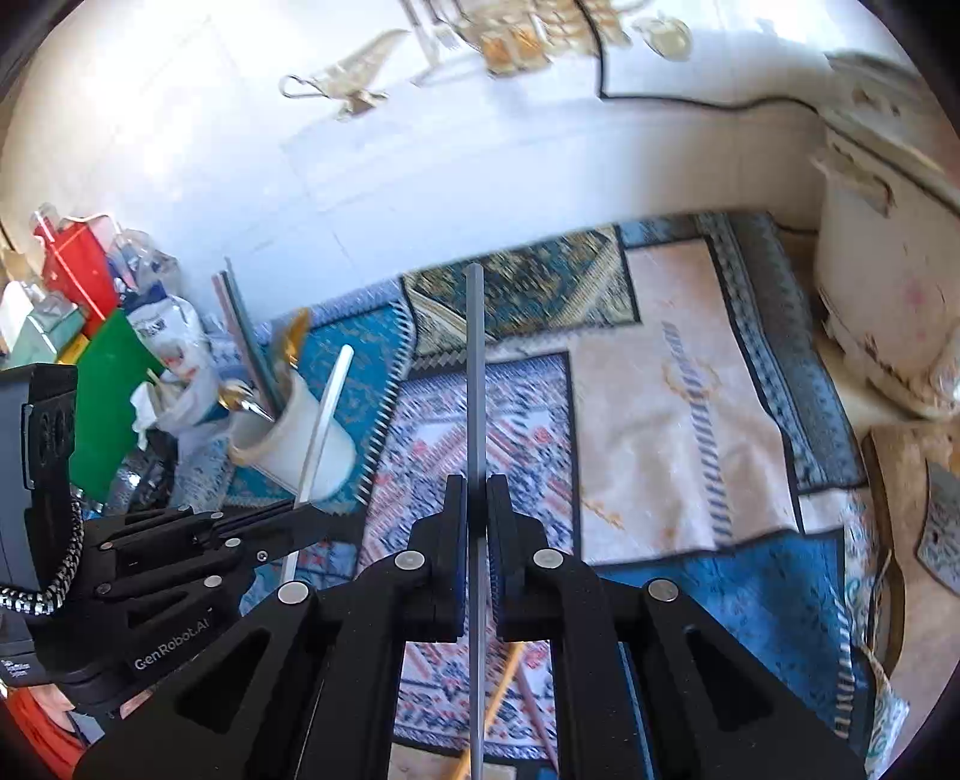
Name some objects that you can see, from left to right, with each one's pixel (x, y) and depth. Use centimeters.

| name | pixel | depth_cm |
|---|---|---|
| gold spoon | [234, 395] | 30.4 |
| white cup | [278, 450] | 26.1 |
| gold spoon | [286, 351] | 25.8 |
| patterned tablecloth | [662, 399] | 26.2 |

